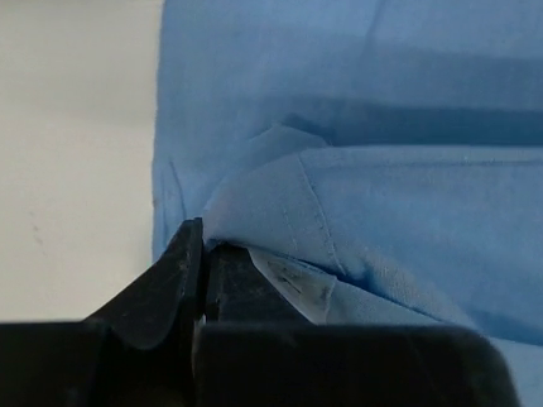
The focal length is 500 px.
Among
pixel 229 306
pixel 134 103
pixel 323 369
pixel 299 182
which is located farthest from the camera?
pixel 134 103

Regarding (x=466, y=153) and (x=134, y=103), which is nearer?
(x=466, y=153)

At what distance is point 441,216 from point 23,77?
18.6cm

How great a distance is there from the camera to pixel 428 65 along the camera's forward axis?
0.563 feet

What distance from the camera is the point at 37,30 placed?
0.20 m

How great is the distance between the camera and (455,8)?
16.4cm

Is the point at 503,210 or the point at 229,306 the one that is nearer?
the point at 229,306

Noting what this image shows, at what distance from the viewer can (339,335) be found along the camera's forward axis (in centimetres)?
3.4

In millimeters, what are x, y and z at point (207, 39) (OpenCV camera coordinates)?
(-25, -64, 188)

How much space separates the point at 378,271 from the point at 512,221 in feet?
0.16

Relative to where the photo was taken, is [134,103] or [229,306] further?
[134,103]

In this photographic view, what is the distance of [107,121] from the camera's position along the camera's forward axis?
0.707 ft

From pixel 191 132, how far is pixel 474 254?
11.6cm

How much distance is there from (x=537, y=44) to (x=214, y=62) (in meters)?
0.11

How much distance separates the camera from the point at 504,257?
0.18 metres

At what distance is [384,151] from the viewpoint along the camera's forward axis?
166 millimetres

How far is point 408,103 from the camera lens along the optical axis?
0.583 feet

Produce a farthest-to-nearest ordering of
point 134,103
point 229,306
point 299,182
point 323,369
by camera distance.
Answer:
point 134,103 > point 299,182 > point 229,306 > point 323,369

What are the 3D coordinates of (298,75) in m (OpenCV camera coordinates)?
(0.010, -0.048, 0.183)

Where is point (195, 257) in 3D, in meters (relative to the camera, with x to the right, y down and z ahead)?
(-0.017, 0.012, 0.111)

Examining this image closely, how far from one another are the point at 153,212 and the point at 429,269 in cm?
12.3

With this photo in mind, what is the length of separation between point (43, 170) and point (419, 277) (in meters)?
0.18

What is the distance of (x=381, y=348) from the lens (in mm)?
34
